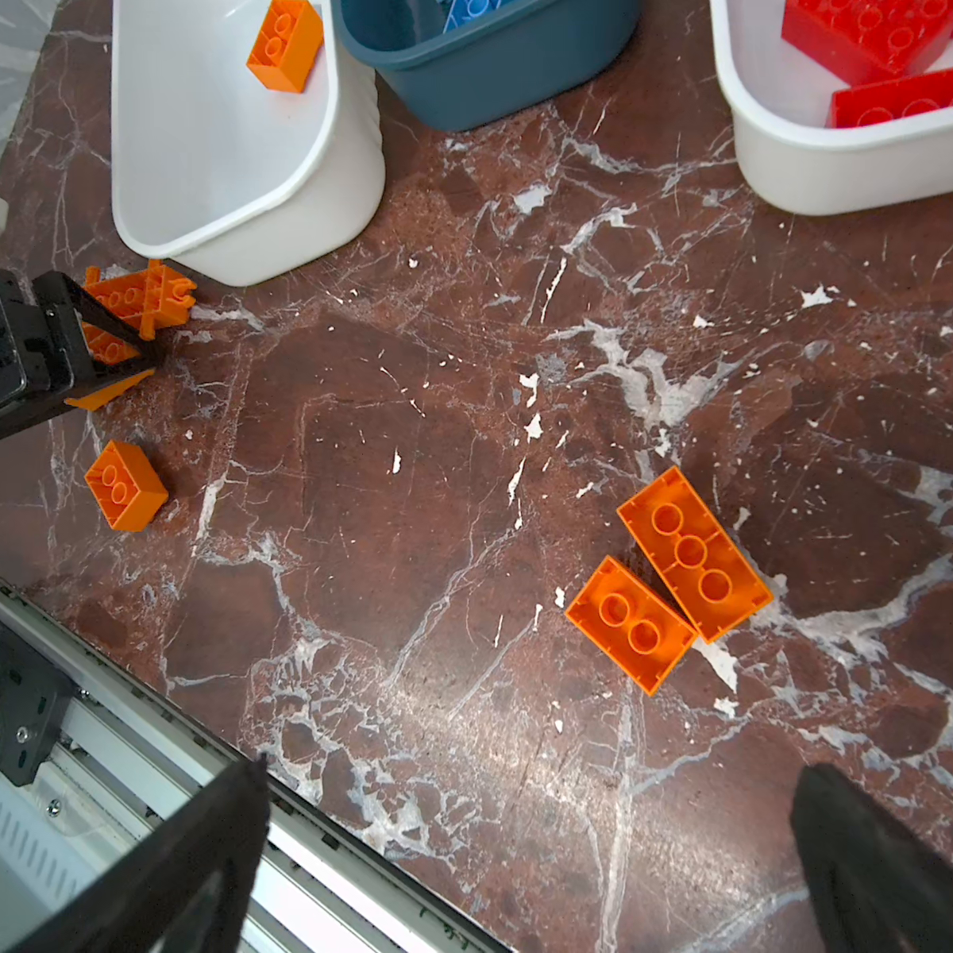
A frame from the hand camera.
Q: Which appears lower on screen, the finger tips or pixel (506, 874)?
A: Pixel (506, 874) is lower in the image.
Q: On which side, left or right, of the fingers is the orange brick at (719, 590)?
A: Right.
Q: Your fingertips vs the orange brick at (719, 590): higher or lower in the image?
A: The fingertips are lower in the image.
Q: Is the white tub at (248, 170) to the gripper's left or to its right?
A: Easy: left.
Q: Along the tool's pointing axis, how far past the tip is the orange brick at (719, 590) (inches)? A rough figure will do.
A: 5 in or so.
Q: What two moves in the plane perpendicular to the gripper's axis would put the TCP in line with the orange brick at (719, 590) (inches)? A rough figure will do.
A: The gripper should go 3 in to the right and 2 in down.
